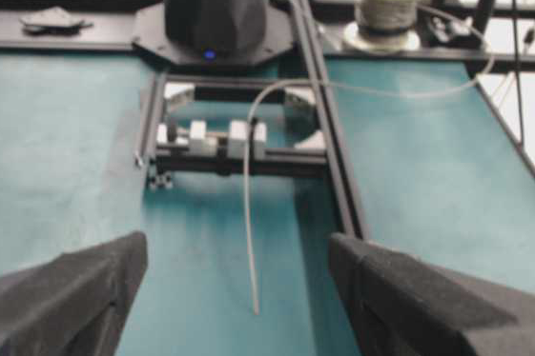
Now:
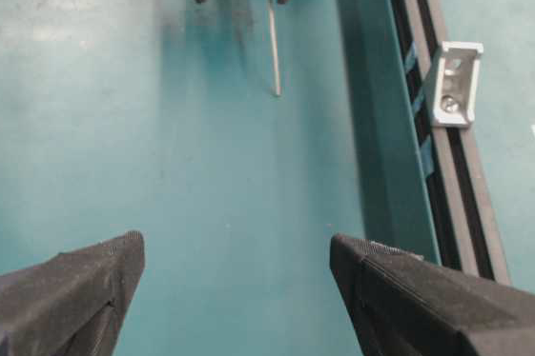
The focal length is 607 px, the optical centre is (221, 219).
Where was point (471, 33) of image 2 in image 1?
hidden
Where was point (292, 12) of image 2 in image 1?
[266, 249]
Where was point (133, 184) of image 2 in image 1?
out of view
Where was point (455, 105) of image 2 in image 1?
hidden
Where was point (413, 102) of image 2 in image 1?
hidden
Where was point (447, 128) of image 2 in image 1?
hidden
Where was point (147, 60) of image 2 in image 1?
[155, 287]
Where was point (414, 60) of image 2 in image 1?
hidden
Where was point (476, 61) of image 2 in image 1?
hidden
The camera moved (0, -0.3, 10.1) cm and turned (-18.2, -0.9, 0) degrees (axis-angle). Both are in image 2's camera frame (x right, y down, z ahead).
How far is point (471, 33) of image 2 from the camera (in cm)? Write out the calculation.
Match in image 1: hidden, so can't triangulate
Estimated depth ≈ 36.8 cm
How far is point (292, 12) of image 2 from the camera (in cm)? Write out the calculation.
Match in image 1: (266, 249)
Lens distortion: small
Corrected for the turn = (266, 249) rotated by (18.2, 0.9, 0) degrees = (277, 52)
Parallax in y = 52 − 12 = 40 px
Pixels from centre = 52 − 219 = -167 px
Depth = (focal length × move down − pixels from centre × move ahead) / parallax = (607 × (-0.3) − (-167) × 10.1) / 40 = (-182.1 − (-1686.7)) / 40 = 1504.6 / 40 = 37.6 cm
